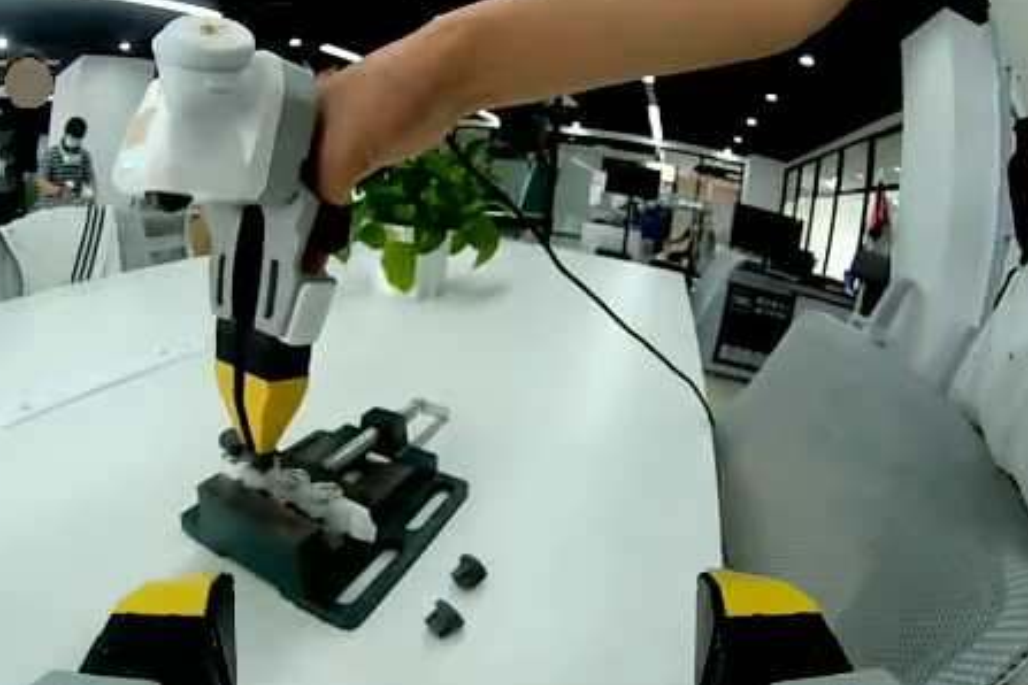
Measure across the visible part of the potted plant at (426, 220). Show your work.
Real span ≈ 21.6 cm
Edge pixels: (380, 250), (483, 184)
Span in the image = √((483 − 380)² + (250 − 184)²) = 122 px
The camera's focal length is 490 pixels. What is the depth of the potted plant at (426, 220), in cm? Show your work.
Depth = focal length × real span ÷ span in the image = 490 × 21.6 ÷ 122 = 86.8 cm
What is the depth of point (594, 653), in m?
0.213
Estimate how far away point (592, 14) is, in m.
0.159
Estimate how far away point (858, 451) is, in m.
0.244
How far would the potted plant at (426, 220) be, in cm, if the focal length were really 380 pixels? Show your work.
Depth = focal length × real span ÷ span in the image = 380 × 21.6 ÷ 122 = 67.3 cm
